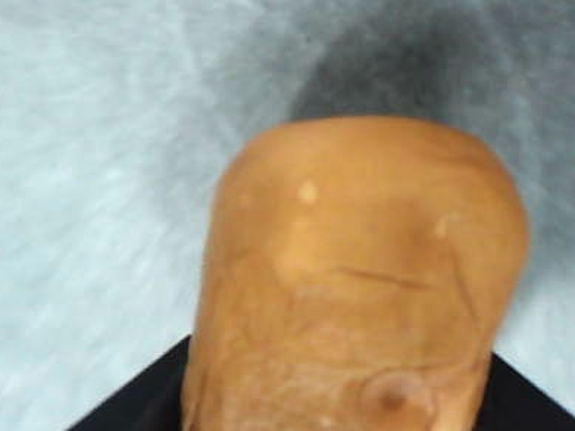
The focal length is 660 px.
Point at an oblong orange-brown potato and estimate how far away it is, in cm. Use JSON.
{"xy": [368, 246], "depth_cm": 8.7}
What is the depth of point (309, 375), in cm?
8.9
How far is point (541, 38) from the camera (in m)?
0.119
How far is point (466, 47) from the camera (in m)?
0.121
